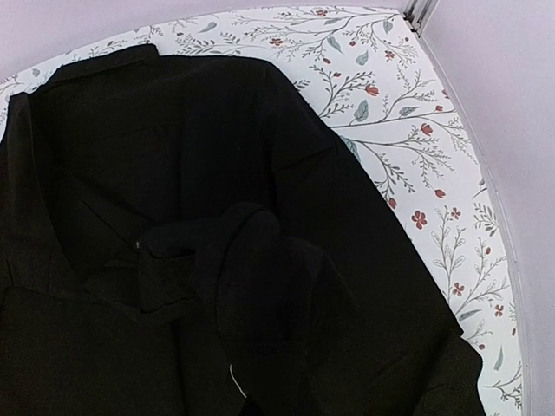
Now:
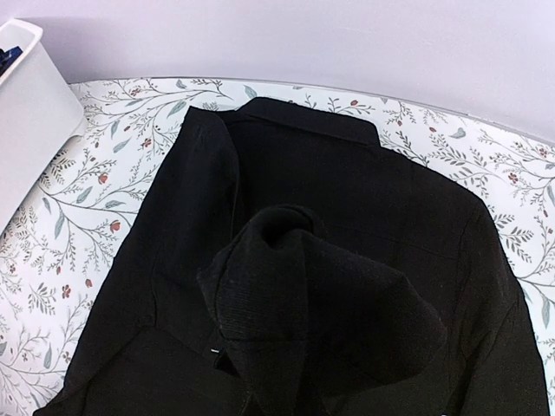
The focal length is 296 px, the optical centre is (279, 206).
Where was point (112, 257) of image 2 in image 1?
out of view
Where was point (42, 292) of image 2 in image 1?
out of view
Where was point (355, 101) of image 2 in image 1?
[111, 42]
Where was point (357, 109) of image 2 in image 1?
[112, 47]
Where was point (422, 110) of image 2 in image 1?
[172, 23]
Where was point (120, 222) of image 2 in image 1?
out of view
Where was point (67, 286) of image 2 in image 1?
out of view
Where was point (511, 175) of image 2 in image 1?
[273, 40]
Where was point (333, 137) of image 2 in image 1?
[85, 76]
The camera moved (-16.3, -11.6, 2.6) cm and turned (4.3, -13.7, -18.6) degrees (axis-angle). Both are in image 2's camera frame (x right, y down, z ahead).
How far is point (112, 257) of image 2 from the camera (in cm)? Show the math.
Same point in image 1: out of view, so can't triangulate
Depth: about 29.3 cm
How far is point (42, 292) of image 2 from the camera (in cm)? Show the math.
Same point in image 1: out of view, so can't triangulate
Depth: about 28.0 cm
